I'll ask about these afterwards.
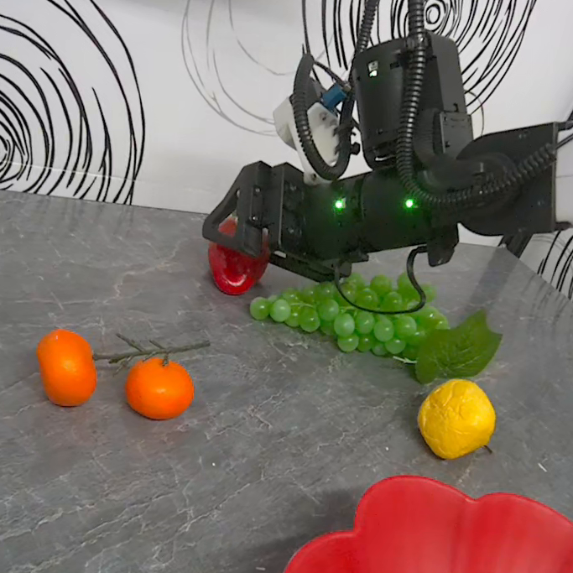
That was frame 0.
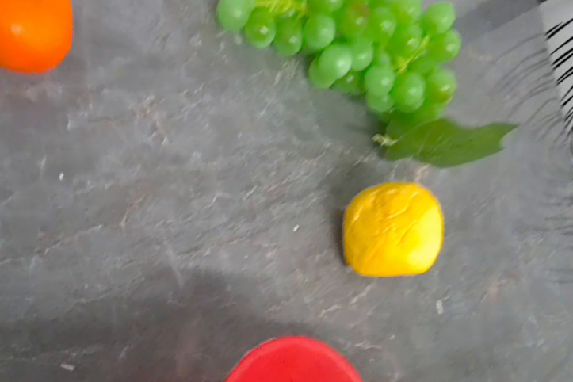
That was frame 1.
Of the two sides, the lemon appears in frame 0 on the right.
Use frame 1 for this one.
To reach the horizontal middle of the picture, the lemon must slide left.
